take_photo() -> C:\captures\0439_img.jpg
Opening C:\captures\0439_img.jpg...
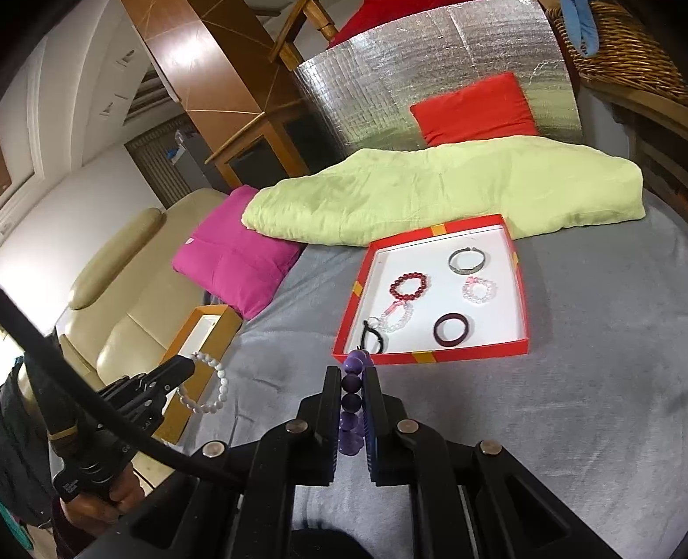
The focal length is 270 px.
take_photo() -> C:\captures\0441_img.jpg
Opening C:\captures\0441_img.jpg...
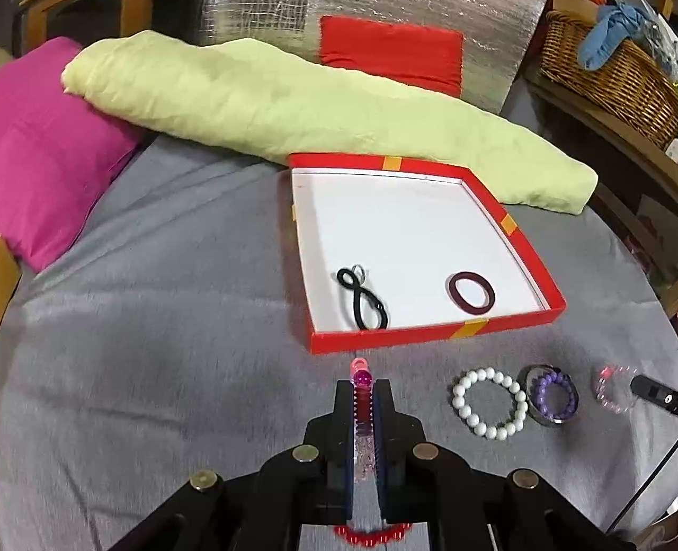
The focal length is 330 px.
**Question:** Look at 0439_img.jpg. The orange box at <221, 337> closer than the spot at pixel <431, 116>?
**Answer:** Yes.

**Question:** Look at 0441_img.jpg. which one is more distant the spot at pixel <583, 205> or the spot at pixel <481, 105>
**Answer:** The spot at pixel <481, 105> is farther.

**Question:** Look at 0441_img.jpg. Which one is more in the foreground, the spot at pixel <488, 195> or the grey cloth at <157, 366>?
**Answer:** The nearer one is the grey cloth at <157, 366>.

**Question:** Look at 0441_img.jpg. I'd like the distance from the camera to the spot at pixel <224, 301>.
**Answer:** Around 25.9 cm.

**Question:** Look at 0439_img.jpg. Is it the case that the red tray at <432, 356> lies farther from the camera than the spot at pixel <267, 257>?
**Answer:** No.

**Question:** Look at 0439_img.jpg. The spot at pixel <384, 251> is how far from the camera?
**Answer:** Roughly 54.2 cm.

